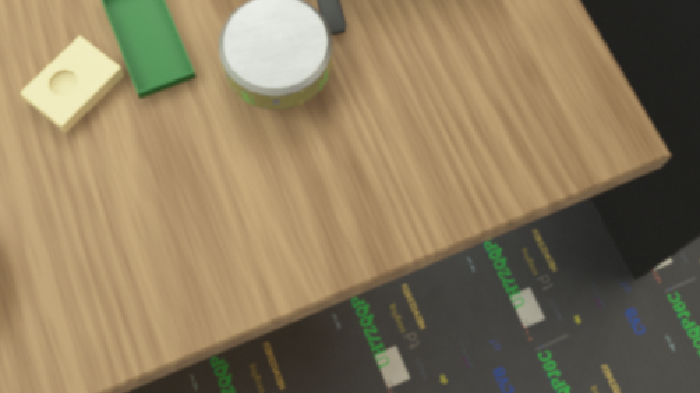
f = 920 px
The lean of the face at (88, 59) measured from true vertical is 90°.
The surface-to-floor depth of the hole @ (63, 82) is 0.5 cm.
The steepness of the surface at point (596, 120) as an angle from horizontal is 0°.
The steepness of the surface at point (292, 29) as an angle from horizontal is 0°.
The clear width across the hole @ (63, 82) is 2.2 cm.
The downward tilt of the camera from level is 72°.
